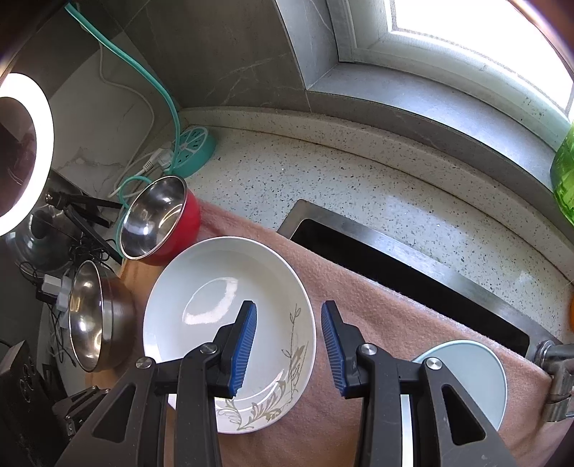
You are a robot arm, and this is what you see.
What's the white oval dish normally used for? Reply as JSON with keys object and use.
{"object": "white oval dish", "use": "serving or holding food"}
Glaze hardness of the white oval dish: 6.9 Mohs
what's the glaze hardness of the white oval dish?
6.9 Mohs
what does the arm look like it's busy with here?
It seems to be handling or arranging dishes on a kitchen counter.
what depth is the speckled stone counter at (322,179) at
(Unit: inches) Just the number.
10.8
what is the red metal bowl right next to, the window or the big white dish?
the big white dish
